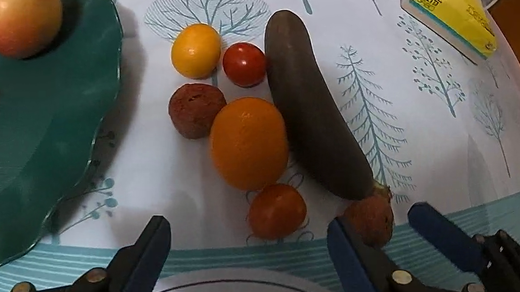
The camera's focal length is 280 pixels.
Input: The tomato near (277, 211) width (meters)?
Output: 0.030 meters
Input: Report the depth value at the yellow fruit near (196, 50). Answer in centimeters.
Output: 15.3 centimeters
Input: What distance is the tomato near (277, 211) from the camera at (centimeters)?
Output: 13.1 centimeters
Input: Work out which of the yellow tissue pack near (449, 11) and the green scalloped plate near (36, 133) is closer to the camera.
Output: The green scalloped plate
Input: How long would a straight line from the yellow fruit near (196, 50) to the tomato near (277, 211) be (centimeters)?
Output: 10.1 centimeters
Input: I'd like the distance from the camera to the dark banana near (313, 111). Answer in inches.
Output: 5.7 inches
